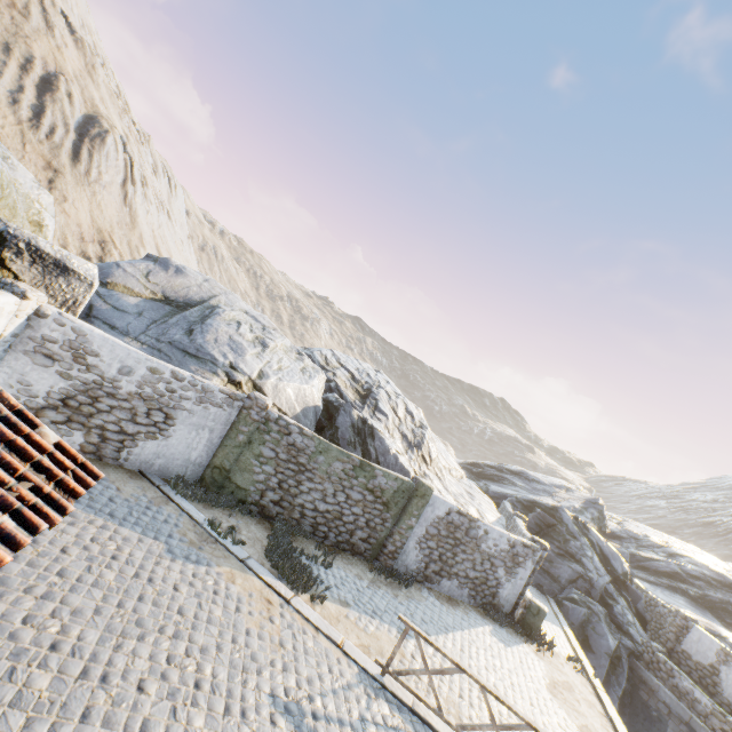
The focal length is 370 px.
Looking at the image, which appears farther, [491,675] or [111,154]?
[111,154]

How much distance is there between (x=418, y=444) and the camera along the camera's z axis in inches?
815

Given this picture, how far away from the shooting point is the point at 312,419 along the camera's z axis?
592 inches

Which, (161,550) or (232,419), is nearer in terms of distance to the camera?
(161,550)

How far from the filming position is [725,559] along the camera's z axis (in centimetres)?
7956

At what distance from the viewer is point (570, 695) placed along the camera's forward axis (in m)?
11.1

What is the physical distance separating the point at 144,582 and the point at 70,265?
8105 millimetres

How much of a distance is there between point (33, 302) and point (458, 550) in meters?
14.3

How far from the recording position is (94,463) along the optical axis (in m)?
9.21

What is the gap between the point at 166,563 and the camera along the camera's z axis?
736 cm

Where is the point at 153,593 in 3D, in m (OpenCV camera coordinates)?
(-3.78, 4.05, 6.52)

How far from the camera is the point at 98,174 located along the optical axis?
29.1 metres

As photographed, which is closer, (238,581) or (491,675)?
(238,581)

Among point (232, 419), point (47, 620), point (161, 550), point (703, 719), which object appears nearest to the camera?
point (47, 620)

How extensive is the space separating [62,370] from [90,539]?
4185 mm

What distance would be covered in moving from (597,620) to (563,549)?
365cm

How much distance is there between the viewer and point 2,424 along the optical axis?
292cm

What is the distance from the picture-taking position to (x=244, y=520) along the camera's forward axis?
10516 mm

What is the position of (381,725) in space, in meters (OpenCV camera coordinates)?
(0.27, 6.37, 6.48)

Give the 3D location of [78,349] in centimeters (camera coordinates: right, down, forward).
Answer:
(-690, -40, 877)

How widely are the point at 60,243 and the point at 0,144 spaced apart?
14566 mm

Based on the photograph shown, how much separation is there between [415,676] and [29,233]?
13802 mm

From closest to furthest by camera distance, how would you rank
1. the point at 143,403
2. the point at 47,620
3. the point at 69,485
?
the point at 69,485, the point at 47,620, the point at 143,403
